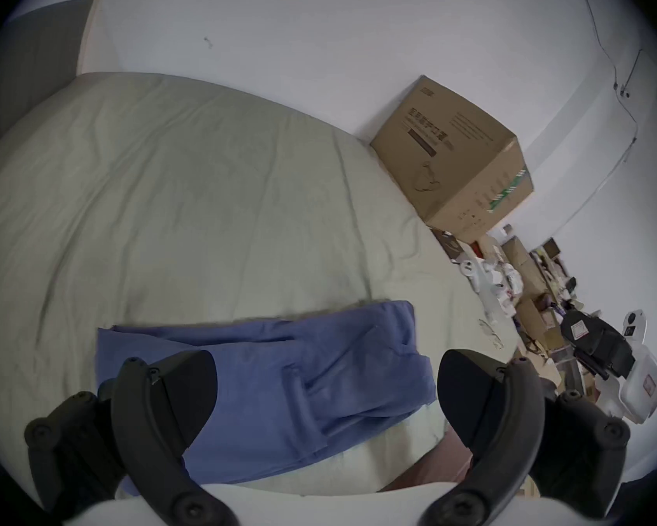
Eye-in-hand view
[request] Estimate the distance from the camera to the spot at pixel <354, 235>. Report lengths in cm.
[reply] Around 47.0 centimeters
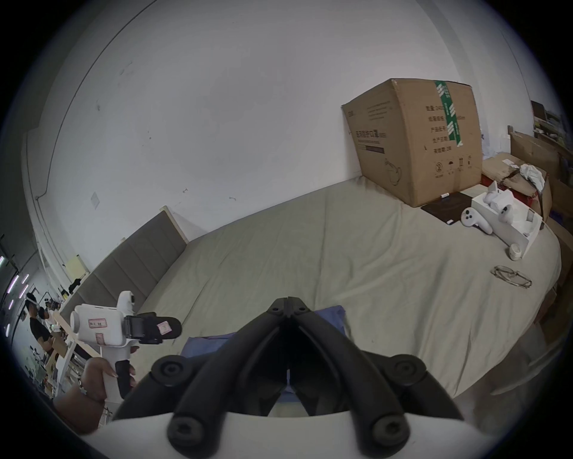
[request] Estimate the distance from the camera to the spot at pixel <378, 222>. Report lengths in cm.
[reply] Around 57.0 centimeters
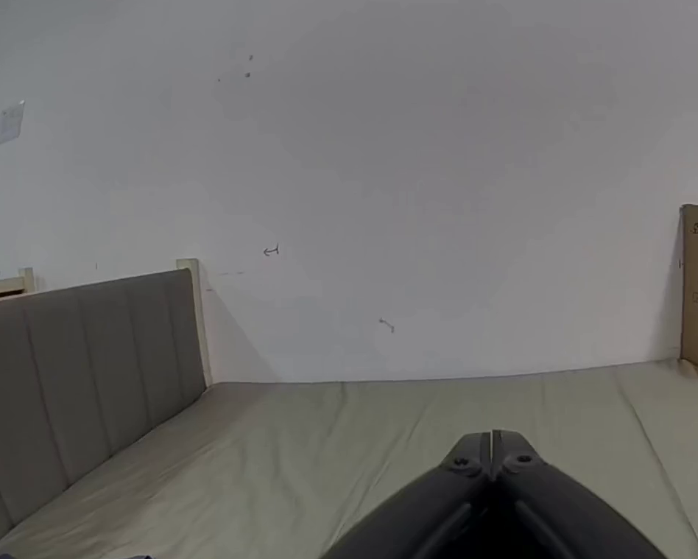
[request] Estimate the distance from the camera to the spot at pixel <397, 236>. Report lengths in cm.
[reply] Around 116.3 centimeters
